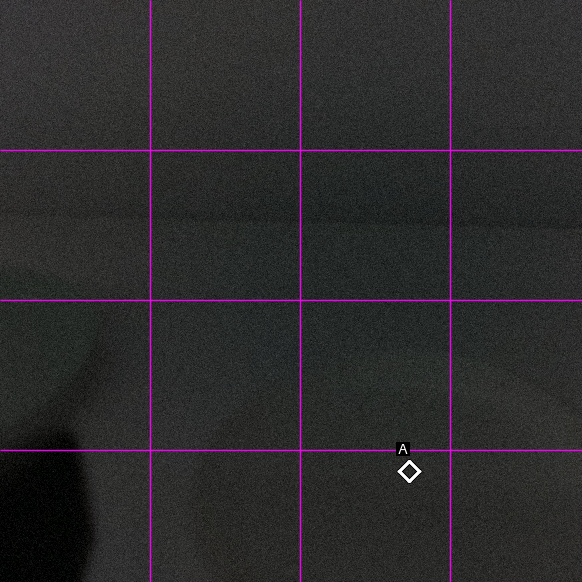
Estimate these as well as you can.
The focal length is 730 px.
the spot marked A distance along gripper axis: 20 cm
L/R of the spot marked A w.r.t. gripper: right
